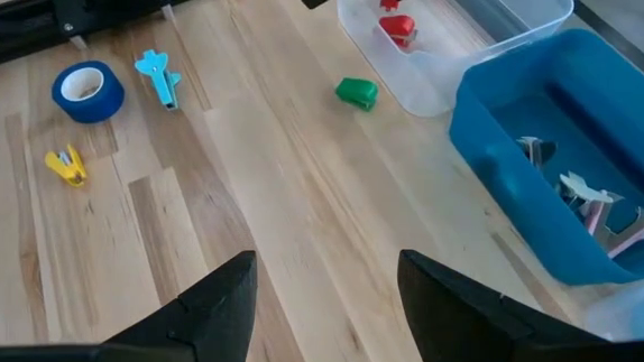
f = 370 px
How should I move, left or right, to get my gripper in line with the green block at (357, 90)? Right
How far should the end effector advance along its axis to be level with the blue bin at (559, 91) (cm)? 25.9 cm
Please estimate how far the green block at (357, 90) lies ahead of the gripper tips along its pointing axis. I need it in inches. 10.6 in
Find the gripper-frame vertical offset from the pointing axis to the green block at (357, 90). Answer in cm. 3.4 cm up
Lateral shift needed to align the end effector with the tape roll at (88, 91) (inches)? 9.3 in to the left
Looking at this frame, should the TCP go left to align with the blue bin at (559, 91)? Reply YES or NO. NO
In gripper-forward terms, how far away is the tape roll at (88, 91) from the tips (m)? 0.301 m
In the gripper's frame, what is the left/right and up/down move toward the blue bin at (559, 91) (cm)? 23.2 cm to the right, 3.5 cm up
